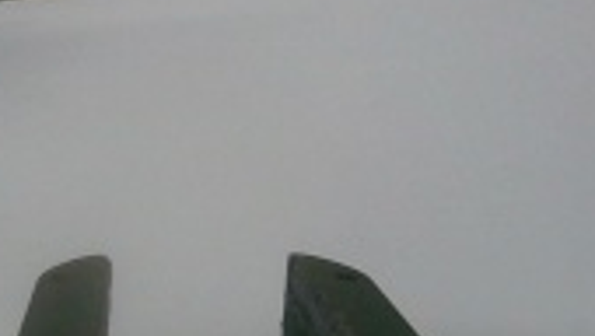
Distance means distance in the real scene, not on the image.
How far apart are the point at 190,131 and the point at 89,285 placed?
235 mm

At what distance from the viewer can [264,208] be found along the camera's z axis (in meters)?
0.286

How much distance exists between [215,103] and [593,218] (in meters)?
0.155

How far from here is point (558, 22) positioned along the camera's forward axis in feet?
1.135

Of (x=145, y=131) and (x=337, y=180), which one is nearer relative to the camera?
(x=337, y=180)

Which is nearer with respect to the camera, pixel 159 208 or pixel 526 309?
pixel 526 309

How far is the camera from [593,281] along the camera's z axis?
0.244 metres

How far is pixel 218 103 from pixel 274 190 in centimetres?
6.6

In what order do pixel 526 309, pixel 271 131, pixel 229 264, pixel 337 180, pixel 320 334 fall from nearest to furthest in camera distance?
1. pixel 320 334
2. pixel 526 309
3. pixel 229 264
4. pixel 337 180
5. pixel 271 131

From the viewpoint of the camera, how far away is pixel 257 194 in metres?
0.291

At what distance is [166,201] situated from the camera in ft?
0.968

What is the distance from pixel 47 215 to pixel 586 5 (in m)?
0.236

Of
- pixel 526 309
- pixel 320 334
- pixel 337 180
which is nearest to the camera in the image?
pixel 320 334

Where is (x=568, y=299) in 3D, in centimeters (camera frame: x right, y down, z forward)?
(7.7, 3.9, 24.0)

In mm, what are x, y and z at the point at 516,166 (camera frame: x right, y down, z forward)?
(73, 1, 286)

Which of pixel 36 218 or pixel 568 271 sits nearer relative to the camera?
pixel 568 271

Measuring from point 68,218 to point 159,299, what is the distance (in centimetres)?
6.3

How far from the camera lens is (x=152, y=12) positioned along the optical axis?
1.351ft

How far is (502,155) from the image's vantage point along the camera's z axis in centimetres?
29.1

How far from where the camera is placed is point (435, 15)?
0.364m

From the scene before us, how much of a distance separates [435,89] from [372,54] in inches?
1.50

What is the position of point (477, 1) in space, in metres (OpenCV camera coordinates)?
(0.075, -0.071, 0.368)

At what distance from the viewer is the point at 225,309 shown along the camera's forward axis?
251mm
